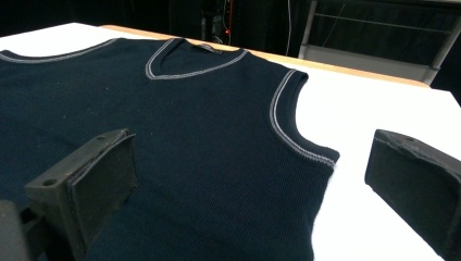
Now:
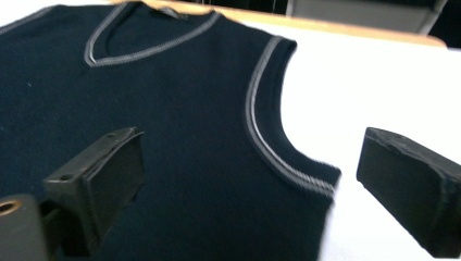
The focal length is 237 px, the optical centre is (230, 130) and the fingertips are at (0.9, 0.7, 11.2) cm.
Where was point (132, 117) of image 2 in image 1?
[185, 114]
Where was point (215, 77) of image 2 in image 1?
[246, 93]
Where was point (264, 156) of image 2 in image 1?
[284, 141]
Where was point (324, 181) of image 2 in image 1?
[328, 157]
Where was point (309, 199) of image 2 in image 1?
[315, 167]
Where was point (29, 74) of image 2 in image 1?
[106, 82]
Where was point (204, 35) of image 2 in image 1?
[236, 65]
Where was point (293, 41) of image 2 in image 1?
[304, 73]
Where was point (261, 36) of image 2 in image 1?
[280, 68]
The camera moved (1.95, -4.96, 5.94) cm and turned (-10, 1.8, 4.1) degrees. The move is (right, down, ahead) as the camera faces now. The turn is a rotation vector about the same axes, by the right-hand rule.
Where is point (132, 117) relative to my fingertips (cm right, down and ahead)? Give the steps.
Same point in image 1: (185, 114)
Lens distortion: small
With the camera's turn undone = (185, 114) rotated by (10, -1.8, -4.1) degrees = (173, 75)
Disparity in y = 75 − 117 = -42 px
Pixels from centre = 75 − 130 = -55 px
Depth = (focal length × move down − pixels from centre × move ahead) ÷ disparity = (237 × (-4.96) − (-55) × 5.94) ÷ (-42) = (-1175.52 − (-326.7)) ÷ (-42) = -848.82 ÷ (-42) = 20.2 cm
Right of the camera = (x − centre x) × depth ÷ focal length = (132 − 230) × 20.2 ÷ 237 = -8.4 cm
Down from the camera = (y − centre y) × depth ÷ focal length = (117 − 130) × 20.2 ÷ 237 = -1.1 cm
From the fingertips = (right, down, depth) − fingertips = (-8.4, -1.1, 20.2) − (0.9, 0.7, 11.2) = (-9.3, -1.8, 9.0) cm
Would the fingertips close on that exact spot? no
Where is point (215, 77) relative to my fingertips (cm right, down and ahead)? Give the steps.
Same point in image 1: (246, 93)
Lens distortion: small
With the camera's turn undone = (246, 93) rotated by (10, -1.8, -4.1) degrees = (235, 48)
Disparity in y = 48 − 77 = -29 px
Pixels from centre = 48 − 130 = -82 px
Depth = (focal length × move down − pixels from centre × move ahead) ÷ disparity = (237 × (-4.96) − (-82) × 5.94) ÷ (-29) = (-1175.52 − (-487.08)) ÷ (-29) = -688.44 ÷ (-29) = 23.7 cm
Right of the camera = (x − centre x) × depth ÷ focal length = (215 − 230) × 23.7 ÷ 237 = -1.5 cm
Down from the camera = (y − centre y) × depth ÷ focal length = (77 − 130) × 23.7 ÷ 237 = -5.3 cm
From the fingertips = (right, down, depth) − fingertips = (-1.5, -5.3, 23.7) − (0.9, 0.7, 11.2) = (-2.4, -6.0, 12.5) cm
Would the fingertips close on that exact spot? no
